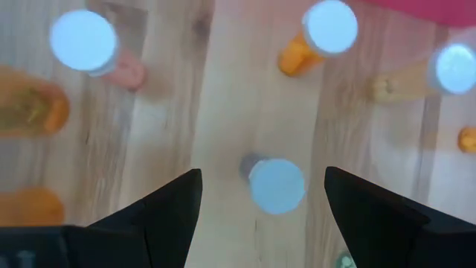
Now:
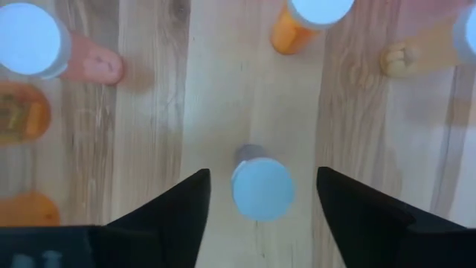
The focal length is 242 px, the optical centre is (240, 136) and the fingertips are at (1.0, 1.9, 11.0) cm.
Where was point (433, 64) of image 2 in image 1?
[411, 94]
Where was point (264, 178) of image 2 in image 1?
[279, 176]
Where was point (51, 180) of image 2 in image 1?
[60, 176]
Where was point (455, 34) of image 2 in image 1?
[428, 72]
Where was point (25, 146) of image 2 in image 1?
[38, 142]
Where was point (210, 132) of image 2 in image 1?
[219, 139]
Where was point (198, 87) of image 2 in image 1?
[212, 98]
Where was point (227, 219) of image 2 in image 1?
[229, 222]
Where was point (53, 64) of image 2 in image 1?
[104, 64]
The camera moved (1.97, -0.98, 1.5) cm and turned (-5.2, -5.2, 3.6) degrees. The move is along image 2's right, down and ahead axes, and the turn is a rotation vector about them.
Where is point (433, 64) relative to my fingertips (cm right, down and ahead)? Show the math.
Match in image 1: (411, 94)
Lens distortion: small
Without the rotation = (411, 94) rotated by (5.2, 5.2, -3.6) degrees = (447, 54)
Disparity in x = 447 - 433 = 14 px
Pixels from centre = 447 - 240 = 207 px
Depth = (focal length * move right - pixels from centre * move ahead) / disparity = (242 * 1.97 - 207 * 1.5) / 14 = (476.74 - 310.5) / 14 = 166.24 / 14 = 11.9 cm
Right of the camera ≈ 9.7 cm
Down from the camera ≈ -3.6 cm
Offset = (right, down, depth) - fingertips = (9.7, -3.6, 11.9) - (1.0, 1.9, 11.0) = (8.7, -5.5, 0.9) cm
Between the fingers? no
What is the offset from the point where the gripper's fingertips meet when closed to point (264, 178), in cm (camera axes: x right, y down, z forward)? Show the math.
Match in image 1: (279, 176)
Lens distortion: small
Without the rotation = (279, 176) rotated by (5.2, 5.2, -3.6) degrees = (303, 151)
Disparity in x = 303 - 264 = 39 px
Pixels from centre = 303 - 240 = 63 px
Depth = (focal length * move right - pixels from centre * move ahead) / disparity = (242 * 1.97 - 63 * 1.5) / 39 = (476.74 - 94.5) / 39 = 382.24 / 39 = 9.8 cm
Right of the camera = (x - centre x) * depth / focal length = (264 - 240) * 9.8 / 242 = 1.0 cm
Down from the camera = (y - centre y) * depth / focal length = (178 - 136) * 9.8 / 242 = 1.7 cm
Offset = (right, down, depth) - fingertips = (1.0, 1.7, 9.8) - (1.0, 1.9, 11.0) = (0.0, -0.2, -1.2) cm
Between the fingers? yes
